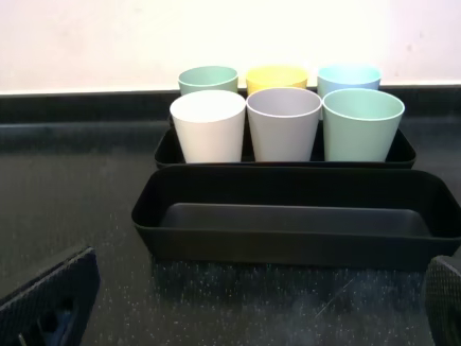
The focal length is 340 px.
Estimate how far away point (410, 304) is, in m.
0.246
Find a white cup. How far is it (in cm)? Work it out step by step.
Pixel: (209, 110)
Endpoints: (175, 127), (243, 125)
Span in pixels = √((243 − 175)² + (127 − 125)²) = 68 px
Actual span ≈ 6.6 cm
Distance = focal length × actual span / span in pixels = 340 × 6.6 / 68 = 33.0 cm
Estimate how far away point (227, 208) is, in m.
0.344
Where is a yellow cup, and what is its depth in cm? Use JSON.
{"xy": [269, 76], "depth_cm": 42.0}
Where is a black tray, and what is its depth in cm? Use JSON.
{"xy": [361, 218], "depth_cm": 32.0}
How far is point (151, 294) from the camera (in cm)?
26.4
